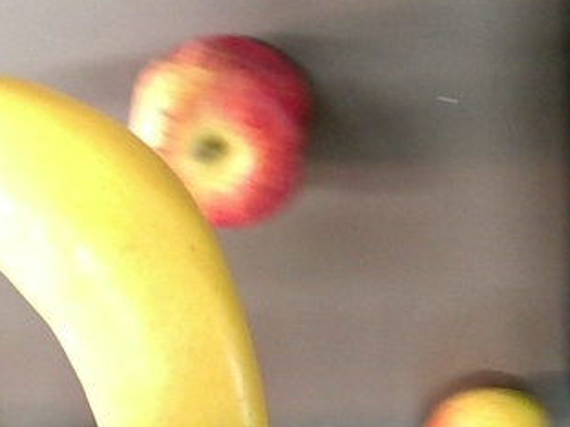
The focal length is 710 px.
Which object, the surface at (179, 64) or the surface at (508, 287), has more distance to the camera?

The surface at (508, 287).

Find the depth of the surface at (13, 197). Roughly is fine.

12 cm.

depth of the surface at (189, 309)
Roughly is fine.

12 cm.

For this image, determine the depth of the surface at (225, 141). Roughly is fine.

25 cm.

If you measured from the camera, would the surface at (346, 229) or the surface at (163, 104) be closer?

The surface at (163, 104).

